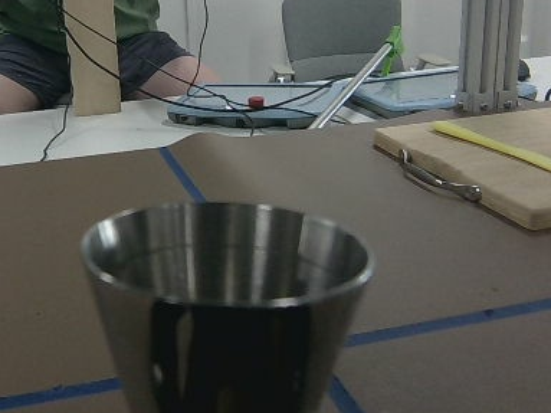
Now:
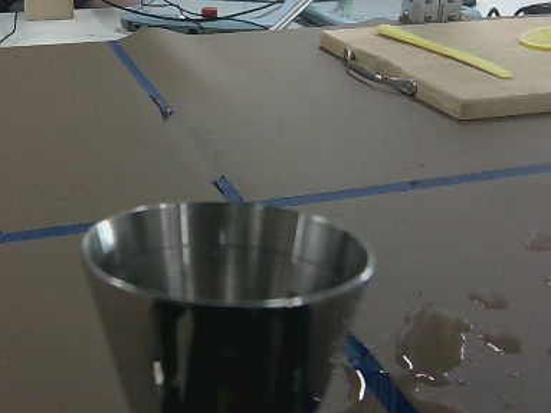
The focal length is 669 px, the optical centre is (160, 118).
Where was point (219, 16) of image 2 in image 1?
[266, 105]
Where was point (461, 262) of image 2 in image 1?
out of view
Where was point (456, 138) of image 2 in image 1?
[529, 254]
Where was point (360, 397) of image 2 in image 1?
out of view
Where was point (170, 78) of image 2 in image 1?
[222, 189]
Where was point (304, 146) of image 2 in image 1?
hidden
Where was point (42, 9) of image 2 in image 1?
[90, 104]
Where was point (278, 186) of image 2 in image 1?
hidden
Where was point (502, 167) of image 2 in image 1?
out of view
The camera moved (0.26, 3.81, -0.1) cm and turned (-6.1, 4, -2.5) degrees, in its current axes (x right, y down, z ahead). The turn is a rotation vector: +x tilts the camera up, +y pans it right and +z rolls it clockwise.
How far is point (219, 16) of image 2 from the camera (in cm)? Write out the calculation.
Match in image 1: (266, 105)
Lens distortion: small
Corrected for the turn = (266, 105) rotated by (6.1, -4, 2.5) degrees = (221, 37)
Shift in y = 37 - 16 = 21 px
Pixels from centre = 37 - 118 = -81 px
Depth = (focal length × move down - pixels from centre × move ahead) / shift = (669 × 3.81 - (-81) × (-0.1)) / 21 = (2548.89 - 8.1) / 21 = 2540.79 / 21 = 121.0 cm
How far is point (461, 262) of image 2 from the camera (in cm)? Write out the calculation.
Match in image 1: out of view, so can't triangulate
Depth ≈ 33.1 cm
